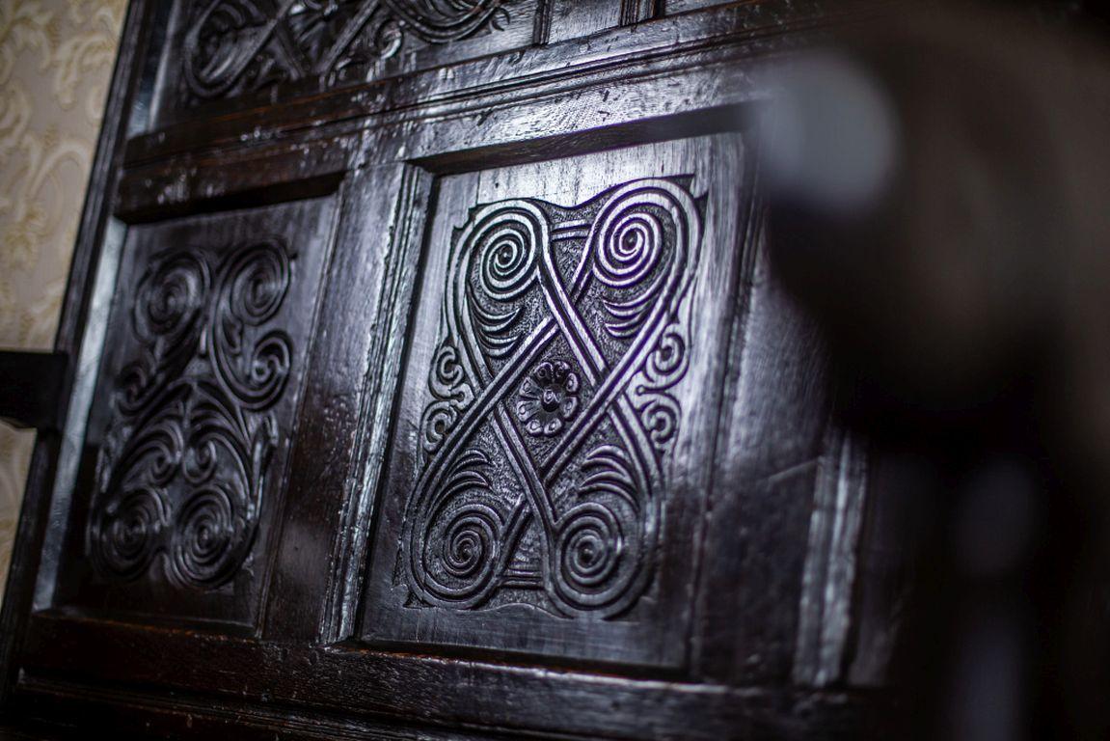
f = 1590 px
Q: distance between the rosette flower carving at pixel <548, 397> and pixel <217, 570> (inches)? 10.0 inches
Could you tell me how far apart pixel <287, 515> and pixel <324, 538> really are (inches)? 1.5 inches
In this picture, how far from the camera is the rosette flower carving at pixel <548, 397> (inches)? 36.1 inches
